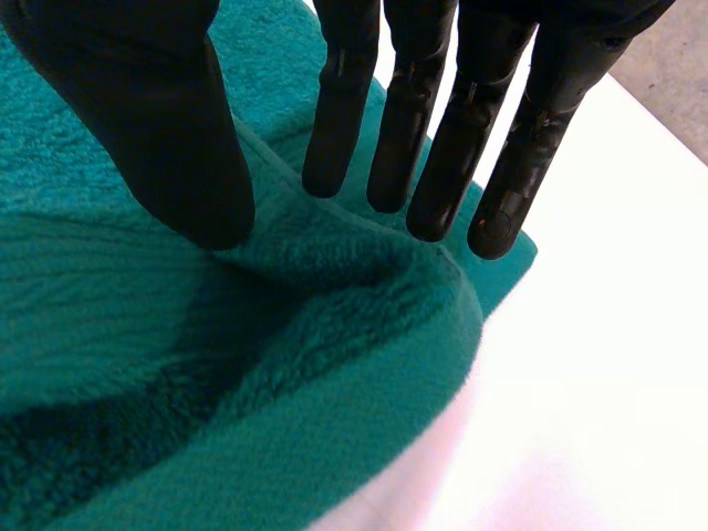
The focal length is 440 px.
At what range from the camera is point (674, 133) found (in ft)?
1.583

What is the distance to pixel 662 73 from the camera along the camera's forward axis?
465 mm

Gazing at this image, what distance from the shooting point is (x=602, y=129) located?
0.392 meters

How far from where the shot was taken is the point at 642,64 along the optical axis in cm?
47.1

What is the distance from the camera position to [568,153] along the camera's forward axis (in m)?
0.338

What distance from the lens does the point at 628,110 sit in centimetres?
44.8
